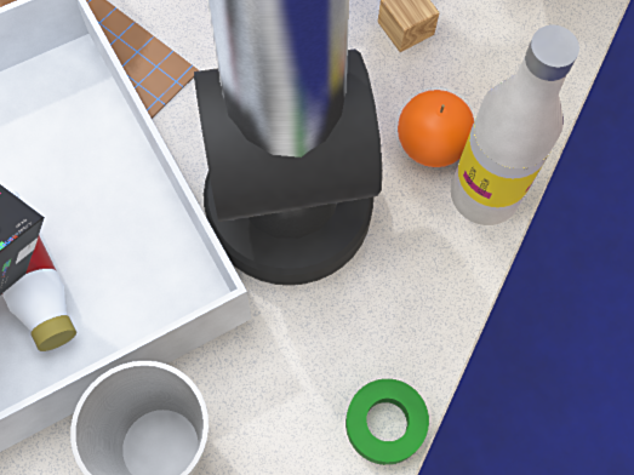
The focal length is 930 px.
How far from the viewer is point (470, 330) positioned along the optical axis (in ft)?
2.42

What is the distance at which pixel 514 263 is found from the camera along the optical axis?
1.45 metres

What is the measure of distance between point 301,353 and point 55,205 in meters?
0.23

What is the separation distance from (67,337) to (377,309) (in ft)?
0.78

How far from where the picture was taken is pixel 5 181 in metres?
0.77

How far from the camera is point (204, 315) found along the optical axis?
0.66m

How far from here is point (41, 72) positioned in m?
0.80

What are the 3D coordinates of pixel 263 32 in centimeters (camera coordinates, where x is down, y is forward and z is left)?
(-10.8, 48.7, 2.8)

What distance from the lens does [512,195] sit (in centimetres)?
71.0

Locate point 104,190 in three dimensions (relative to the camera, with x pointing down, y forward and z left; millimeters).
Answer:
(-38, 767, 173)

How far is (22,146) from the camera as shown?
780 mm

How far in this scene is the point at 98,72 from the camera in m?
0.81
